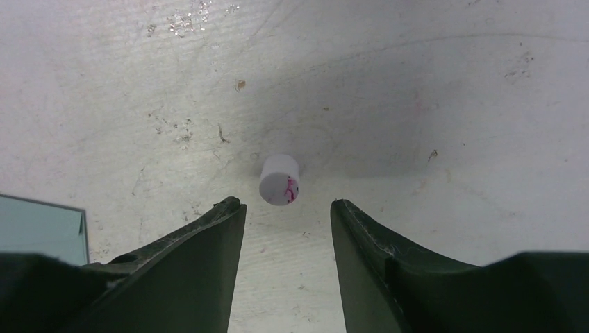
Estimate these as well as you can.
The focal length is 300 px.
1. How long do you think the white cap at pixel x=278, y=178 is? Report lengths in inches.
Looks like 1.0 inches.
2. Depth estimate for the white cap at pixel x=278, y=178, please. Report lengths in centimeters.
About 14.7 centimeters from the camera.
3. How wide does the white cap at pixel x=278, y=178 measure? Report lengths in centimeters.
1.9 centimeters
